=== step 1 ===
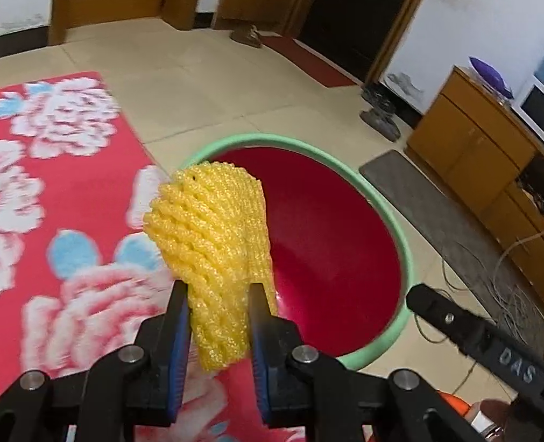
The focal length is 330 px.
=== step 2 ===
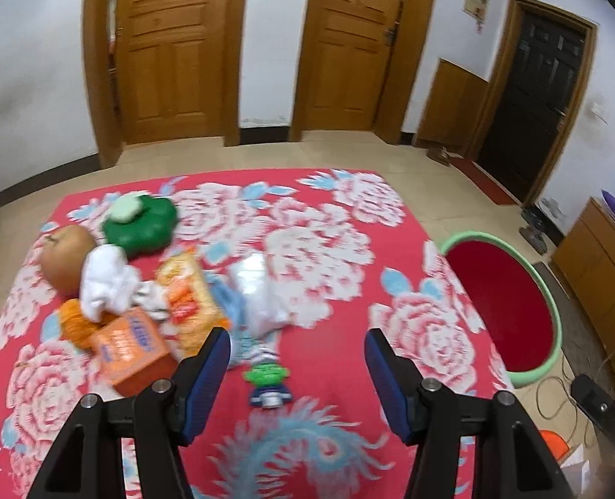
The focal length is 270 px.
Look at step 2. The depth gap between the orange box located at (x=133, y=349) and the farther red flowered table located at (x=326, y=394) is 4.3 cm.
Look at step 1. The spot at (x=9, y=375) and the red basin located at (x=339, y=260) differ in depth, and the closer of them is the spot at (x=9, y=375).
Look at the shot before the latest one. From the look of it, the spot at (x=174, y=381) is 7.1 cm from the camera.
